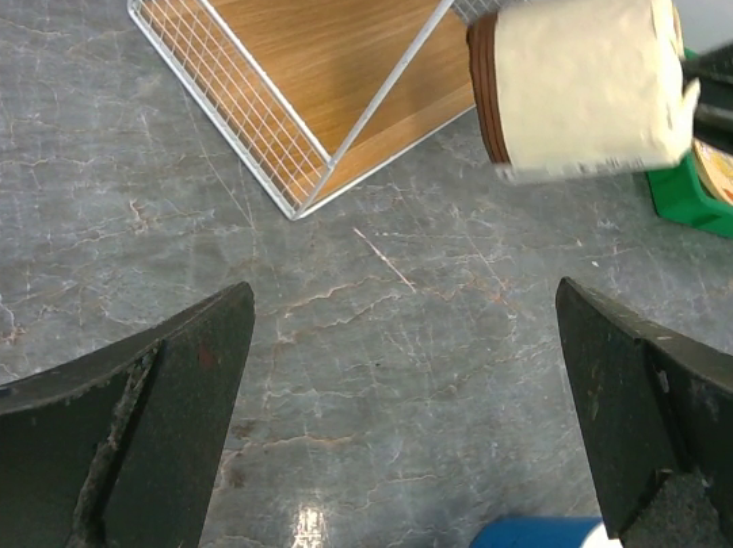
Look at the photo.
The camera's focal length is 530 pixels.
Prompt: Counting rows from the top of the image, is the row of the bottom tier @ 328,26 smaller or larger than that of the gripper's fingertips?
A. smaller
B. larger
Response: A

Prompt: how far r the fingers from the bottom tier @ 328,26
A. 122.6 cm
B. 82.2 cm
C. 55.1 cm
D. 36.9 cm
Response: D

